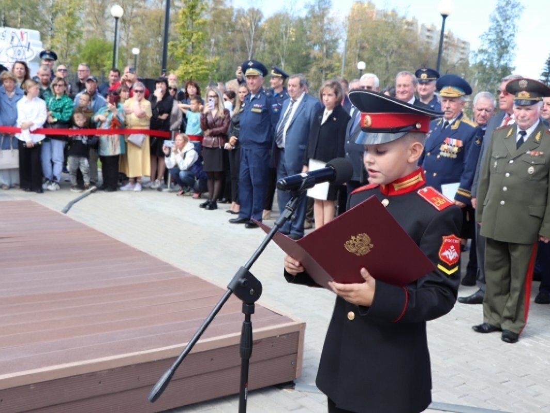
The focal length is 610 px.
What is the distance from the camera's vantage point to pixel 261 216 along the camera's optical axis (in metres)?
9.50

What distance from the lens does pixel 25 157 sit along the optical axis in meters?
10.9

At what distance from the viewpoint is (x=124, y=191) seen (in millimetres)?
11720

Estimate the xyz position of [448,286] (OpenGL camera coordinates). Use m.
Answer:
(0.61, -0.28, -2.16)

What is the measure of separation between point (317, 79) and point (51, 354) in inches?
2281

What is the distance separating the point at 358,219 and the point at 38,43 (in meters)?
19.8

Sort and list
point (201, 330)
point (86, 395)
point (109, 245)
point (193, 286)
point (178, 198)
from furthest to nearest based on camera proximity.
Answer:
point (178, 198) > point (109, 245) > point (193, 286) > point (86, 395) > point (201, 330)

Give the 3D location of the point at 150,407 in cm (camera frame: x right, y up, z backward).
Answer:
(-68, -110, -333)

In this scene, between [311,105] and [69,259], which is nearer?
[69,259]

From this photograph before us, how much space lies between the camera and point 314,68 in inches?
2296

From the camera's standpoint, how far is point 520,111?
5053mm

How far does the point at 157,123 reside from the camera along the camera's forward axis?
39.1ft

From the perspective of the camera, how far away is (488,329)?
211 inches

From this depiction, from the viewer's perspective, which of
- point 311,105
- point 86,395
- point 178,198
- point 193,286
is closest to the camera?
point 86,395

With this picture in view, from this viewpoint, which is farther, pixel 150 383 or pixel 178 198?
pixel 178 198

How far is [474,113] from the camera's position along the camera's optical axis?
695 centimetres

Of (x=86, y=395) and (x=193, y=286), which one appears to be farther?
(x=193, y=286)

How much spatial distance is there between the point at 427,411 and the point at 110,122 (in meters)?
9.04

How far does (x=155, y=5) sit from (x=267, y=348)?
65419mm

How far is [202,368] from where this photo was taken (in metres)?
3.49

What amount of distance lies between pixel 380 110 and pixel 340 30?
63.4m

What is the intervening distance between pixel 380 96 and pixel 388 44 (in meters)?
61.8

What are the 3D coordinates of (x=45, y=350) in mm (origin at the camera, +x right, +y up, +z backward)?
(-1201, -751, -3194)
